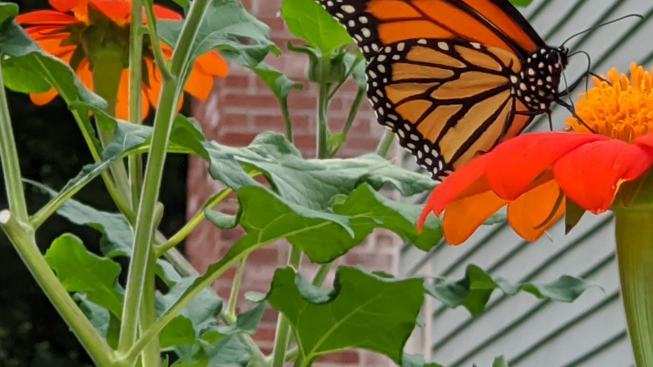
Operator: How far away from the viewer does the thick green stem at 158,159 sit (mm)? Return JSON.
Robot: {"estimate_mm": 397}
Operator: Compare the depth of the green leaf at 314,171 and the orange flower at 112,31; which is closer to the camera? Return JSON.
Robot: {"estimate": "green leaf"}
Operator: Estimate depth: the lobed leaf at 487,285. I need it in mm. Return JSON.
Robot: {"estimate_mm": 445}
